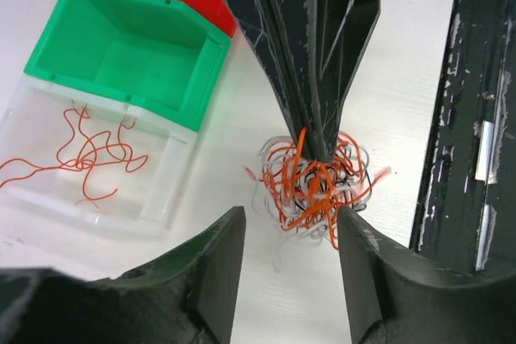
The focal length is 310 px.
> Turning the photo upside down by spinning it 180 degrees, on which side would the green plastic bin located at (x=136, y=51) appear, right or left?
Right
> A hand reaching in from which edge of the photo is more likely to knock the green plastic bin located at (x=136, y=51), left or right?
Left
